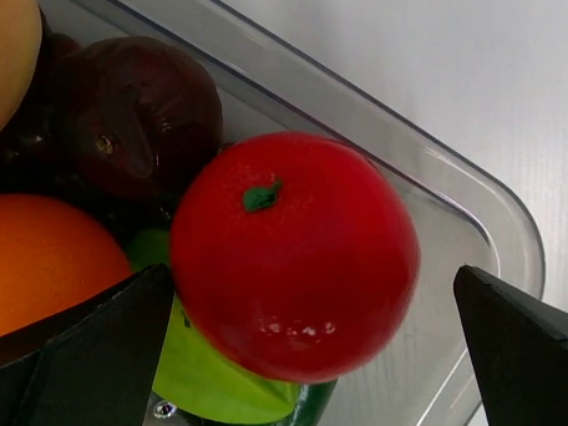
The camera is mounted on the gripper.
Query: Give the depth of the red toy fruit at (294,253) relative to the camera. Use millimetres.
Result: About 123 millimetres.
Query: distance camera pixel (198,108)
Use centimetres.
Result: Looks like 14.9 centimetres.
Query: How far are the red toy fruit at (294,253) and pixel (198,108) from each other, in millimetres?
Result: About 57 millimetres apart.
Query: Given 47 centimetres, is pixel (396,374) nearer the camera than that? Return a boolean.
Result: true
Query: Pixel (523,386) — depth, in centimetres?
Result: Around 10.0 centimetres.
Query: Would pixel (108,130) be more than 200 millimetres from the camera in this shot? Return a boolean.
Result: false
